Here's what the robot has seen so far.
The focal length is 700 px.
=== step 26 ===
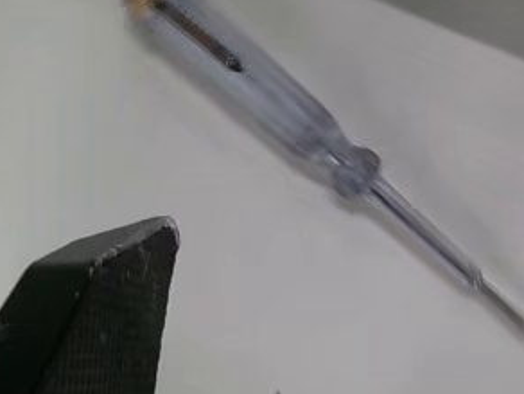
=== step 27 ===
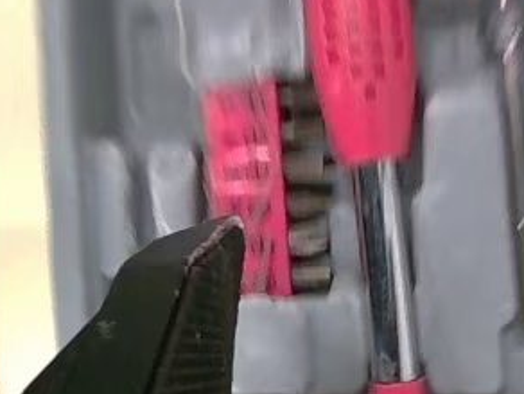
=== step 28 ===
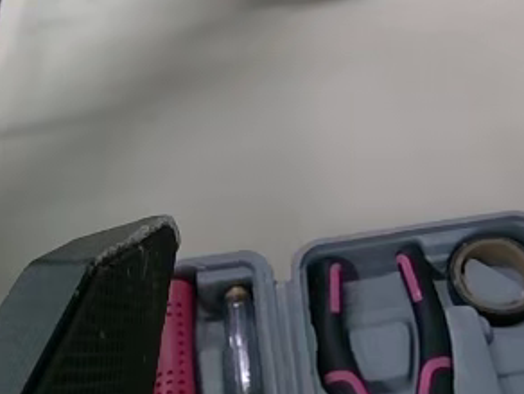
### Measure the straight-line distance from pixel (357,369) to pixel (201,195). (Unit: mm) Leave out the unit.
132

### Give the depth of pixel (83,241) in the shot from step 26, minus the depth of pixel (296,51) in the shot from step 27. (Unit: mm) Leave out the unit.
-63

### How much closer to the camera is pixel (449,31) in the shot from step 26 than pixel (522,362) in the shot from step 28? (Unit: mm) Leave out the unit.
125

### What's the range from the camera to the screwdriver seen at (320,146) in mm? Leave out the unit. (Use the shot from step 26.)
164

